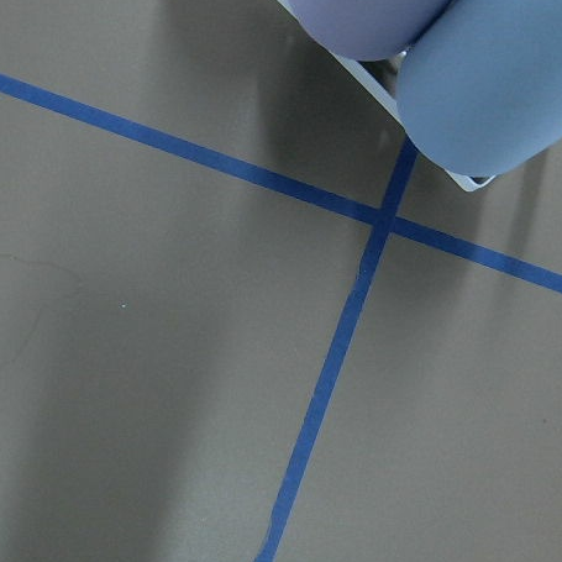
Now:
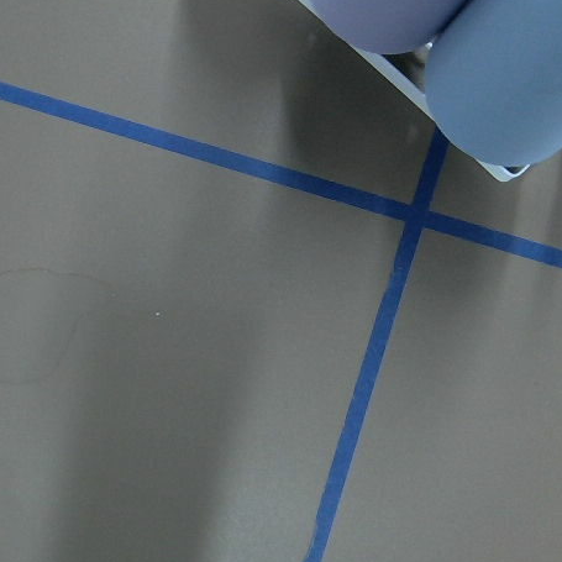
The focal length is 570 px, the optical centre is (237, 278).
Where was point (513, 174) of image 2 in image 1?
[478, 185]
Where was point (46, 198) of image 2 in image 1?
[16, 184]
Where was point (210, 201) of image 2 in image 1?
[182, 196]
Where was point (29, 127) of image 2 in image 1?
[1, 112]
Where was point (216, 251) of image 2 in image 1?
[186, 246]
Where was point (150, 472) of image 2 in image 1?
[108, 464]
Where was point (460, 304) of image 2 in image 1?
[421, 309]
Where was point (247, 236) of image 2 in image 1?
[217, 232]
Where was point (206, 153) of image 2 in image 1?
[180, 148]
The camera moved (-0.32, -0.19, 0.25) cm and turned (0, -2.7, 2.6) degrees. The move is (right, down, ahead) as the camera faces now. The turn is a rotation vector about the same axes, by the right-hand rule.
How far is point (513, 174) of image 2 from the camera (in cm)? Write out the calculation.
Same point in image 1: (478, 185)
Lens distortion: small
With the camera's turn undone = (478, 185) rotated by (0, 2.7, -2.6) degrees = (506, 171)
Disparity in x = 506 - 513 = -7 px, too small to triangulate
Depth ≈ 31.0 cm
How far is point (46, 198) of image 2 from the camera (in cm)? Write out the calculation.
Same point in image 1: (16, 184)
Lens distortion: small
With the camera's turn undone = (16, 184) rotated by (0, 2.7, -2.6) degrees = (42, 195)
Disparity in x = 42 - 46 = -4 px, too small to triangulate
Depth ≈ 34.1 cm
